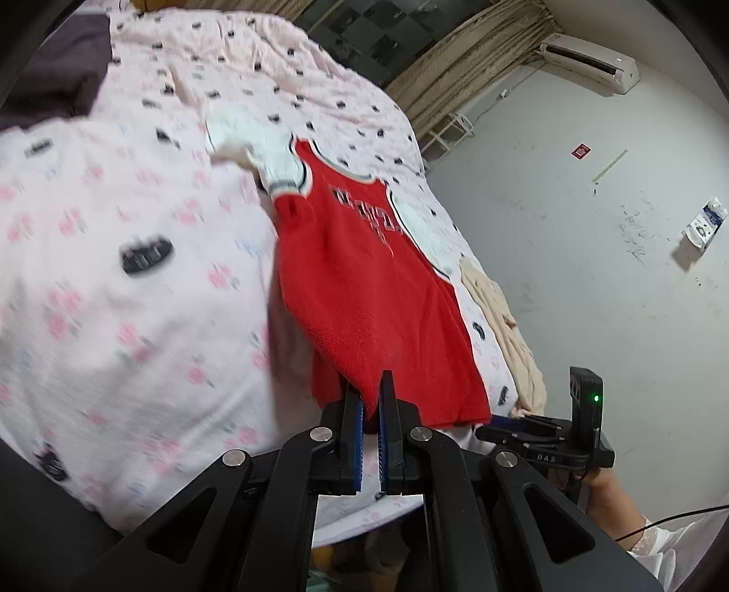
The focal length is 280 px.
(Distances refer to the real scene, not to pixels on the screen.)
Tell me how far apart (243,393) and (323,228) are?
0.144 m

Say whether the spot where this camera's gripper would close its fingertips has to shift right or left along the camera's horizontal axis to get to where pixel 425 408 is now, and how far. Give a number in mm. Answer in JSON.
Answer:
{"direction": "right", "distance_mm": 51}

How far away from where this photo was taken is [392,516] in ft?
0.662

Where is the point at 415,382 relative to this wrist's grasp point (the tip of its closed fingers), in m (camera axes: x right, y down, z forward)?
(0.042, 0.028, 0.095)

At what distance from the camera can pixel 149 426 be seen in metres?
0.098

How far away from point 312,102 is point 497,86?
6.738 feet

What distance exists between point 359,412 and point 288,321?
88 mm

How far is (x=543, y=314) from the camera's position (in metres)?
1.242

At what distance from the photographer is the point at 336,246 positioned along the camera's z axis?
204mm

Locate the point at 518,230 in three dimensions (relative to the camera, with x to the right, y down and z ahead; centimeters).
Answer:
(90.9, -45.5, 144.0)

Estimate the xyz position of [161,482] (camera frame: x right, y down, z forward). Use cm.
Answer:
(-10.9, 9.4, 9.6)

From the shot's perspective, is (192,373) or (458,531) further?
(192,373)

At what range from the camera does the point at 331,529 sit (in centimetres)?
16.5

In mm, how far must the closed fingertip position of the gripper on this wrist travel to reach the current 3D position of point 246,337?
69

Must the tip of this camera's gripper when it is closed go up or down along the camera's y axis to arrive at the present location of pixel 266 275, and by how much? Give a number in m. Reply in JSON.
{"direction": "up", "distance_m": 0.055}

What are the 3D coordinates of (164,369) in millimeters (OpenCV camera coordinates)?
(-97, 30, 108)

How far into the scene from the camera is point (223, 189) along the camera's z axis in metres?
0.193

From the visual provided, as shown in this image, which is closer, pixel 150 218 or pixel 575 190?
pixel 150 218

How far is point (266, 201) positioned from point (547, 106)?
7.293ft

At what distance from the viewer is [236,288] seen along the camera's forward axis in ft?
0.496

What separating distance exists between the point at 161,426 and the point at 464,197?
2060mm

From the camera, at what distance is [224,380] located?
0.129 m

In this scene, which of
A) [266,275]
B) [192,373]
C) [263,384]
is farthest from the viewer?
[266,275]

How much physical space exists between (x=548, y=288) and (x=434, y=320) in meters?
1.294

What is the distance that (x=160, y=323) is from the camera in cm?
11.1

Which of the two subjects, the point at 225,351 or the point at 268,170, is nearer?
the point at 225,351

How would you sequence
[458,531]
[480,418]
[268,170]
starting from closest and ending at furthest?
[458,531]
[268,170]
[480,418]
